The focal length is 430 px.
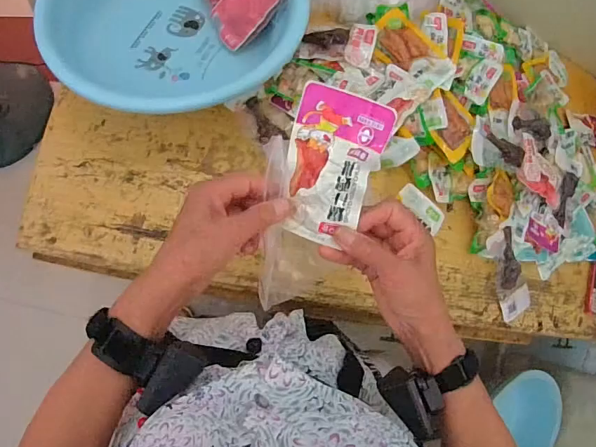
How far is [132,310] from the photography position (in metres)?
0.32

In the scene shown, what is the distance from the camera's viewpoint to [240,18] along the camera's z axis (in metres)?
0.59

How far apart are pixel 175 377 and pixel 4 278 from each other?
1.60 metres

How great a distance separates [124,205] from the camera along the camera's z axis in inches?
21.97

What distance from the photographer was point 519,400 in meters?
1.11

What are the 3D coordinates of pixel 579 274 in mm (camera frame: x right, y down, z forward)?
(579, 95, 746)

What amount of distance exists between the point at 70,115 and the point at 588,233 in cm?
95.1

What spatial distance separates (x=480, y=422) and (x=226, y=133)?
0.50m

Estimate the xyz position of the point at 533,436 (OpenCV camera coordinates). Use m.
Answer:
(0.738, 0.640, 1.071)

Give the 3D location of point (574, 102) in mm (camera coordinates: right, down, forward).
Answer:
(666, -296, 855)

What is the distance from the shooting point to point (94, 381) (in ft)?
0.96

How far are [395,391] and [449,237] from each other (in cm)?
38.5

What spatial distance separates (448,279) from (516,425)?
828mm

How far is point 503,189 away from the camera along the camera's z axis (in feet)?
2.18

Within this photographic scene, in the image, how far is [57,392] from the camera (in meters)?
0.29

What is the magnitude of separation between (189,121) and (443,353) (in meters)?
0.46

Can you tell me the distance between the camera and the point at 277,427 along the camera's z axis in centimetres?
27.5

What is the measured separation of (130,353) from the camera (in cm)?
31.4
